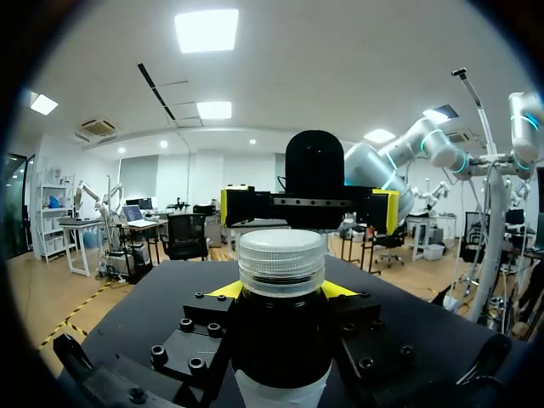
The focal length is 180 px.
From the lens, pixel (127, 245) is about 1.79 meters away.
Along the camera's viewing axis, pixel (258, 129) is 3.07 meters out.
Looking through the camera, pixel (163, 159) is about 3.46 meters away.
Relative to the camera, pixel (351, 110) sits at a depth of 2.36 meters.
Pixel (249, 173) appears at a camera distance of 3.95 meters.
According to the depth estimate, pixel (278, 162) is 4.12 meters from the camera.
